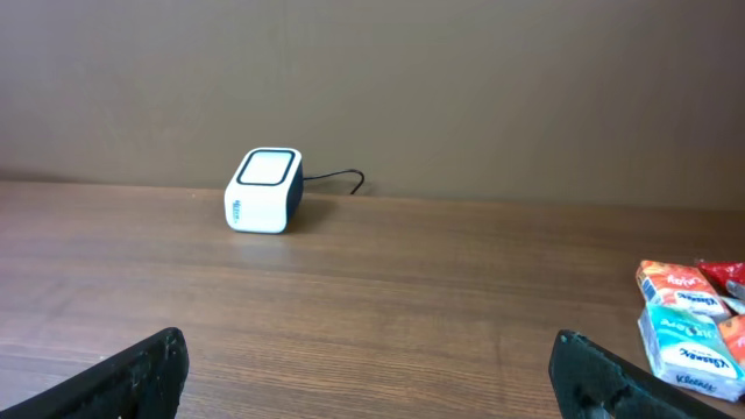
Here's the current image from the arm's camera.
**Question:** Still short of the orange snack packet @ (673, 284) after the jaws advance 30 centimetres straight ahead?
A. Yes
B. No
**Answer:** B

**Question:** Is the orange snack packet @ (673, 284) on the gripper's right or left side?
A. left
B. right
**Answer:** B

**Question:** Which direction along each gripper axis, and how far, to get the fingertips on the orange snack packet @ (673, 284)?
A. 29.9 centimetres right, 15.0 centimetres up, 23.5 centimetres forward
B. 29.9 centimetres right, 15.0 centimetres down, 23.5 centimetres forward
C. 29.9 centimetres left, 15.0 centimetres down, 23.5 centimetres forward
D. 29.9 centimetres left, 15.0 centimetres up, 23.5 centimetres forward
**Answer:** B

